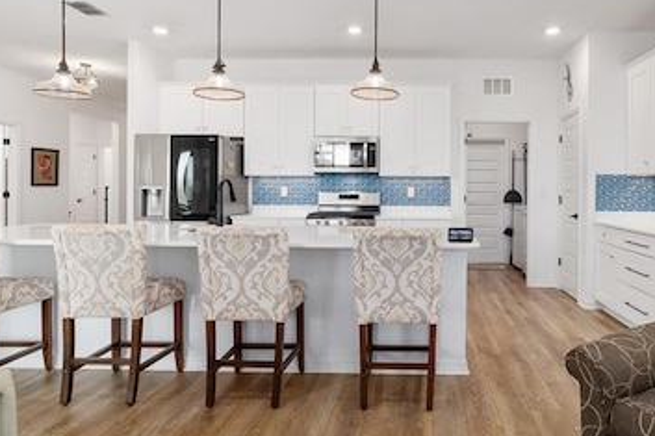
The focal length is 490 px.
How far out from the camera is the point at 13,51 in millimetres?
6325

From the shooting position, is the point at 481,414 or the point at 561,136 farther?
the point at 561,136

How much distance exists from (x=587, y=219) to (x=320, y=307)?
2951 millimetres

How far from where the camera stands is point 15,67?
23.7ft

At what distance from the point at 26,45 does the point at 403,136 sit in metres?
4.27

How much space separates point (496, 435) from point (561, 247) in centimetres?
366

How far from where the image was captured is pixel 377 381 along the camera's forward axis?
10.1ft

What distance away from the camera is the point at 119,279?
116 inches

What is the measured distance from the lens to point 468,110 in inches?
218

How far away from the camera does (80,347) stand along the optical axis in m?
3.70

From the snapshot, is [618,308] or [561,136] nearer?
[618,308]

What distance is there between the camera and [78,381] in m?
3.42

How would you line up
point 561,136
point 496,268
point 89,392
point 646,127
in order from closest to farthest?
point 89,392, point 646,127, point 561,136, point 496,268

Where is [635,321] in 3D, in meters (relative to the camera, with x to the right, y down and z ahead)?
(2.52, 0.86, 3.60)

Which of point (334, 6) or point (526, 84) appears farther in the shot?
point (526, 84)

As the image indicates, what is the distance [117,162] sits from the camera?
31.9ft

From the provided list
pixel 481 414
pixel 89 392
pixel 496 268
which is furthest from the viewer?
pixel 496 268

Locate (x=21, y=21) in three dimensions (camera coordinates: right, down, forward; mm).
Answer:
(-2802, -1887, 5181)

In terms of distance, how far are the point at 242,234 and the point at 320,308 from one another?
85 cm

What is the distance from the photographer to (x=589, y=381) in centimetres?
162

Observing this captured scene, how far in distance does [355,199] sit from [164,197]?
202cm

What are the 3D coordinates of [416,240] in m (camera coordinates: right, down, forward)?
(0.49, 0.11, 2.52)

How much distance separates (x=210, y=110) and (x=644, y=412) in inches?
209
